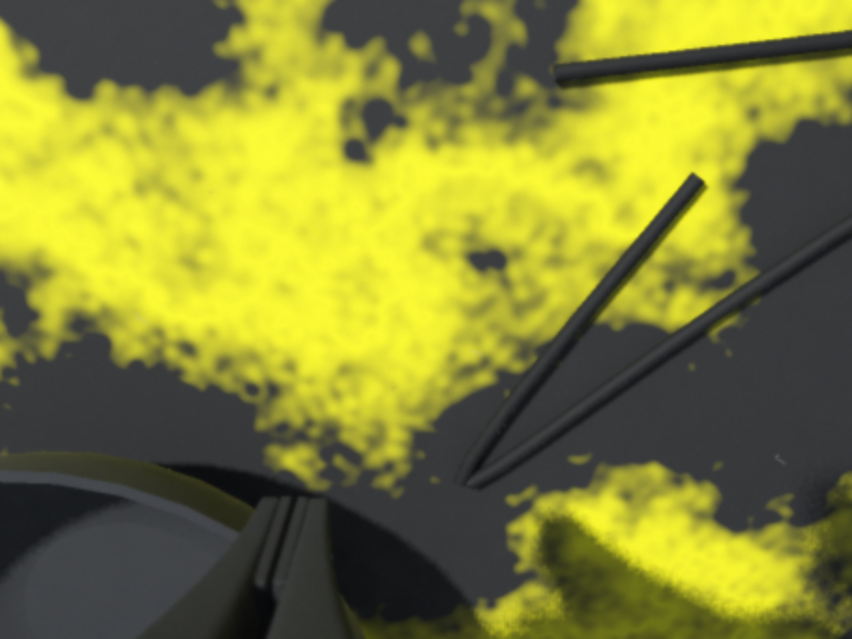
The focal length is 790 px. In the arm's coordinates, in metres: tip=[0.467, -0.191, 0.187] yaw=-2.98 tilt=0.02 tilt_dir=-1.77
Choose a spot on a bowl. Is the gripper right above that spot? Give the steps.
Bowl: pixel (21, 579)
Where the gripper would land: (357, 322)
Offset right in the picture ≈ -0.105 m
Offset up in the picture ≈ -0.086 m
Picture right, in the arm's axes = (cos(yaw), sin(yaw)) = (cos(-2.98), sin(-2.98)) = (-0.987, -0.161)
Picture up, in the arm's axes = (-sin(yaw), cos(yaw)) = (0.161, -0.987)
Move = offset right · picture right + offset up · picture up = -0.105 · (-0.987, -0.161) + (-0.086) · (0.161, -0.987) = (0.090, 0.102) m
Target = tip + move = (0.467, -0.191) + (0.090, 0.102) = (0.557, -0.089) m
Distance to move = √(0.090² + 0.102²) = 0.136 m
Lined up (within 0.02 m)? 0.136 ≥ 0.02, so no
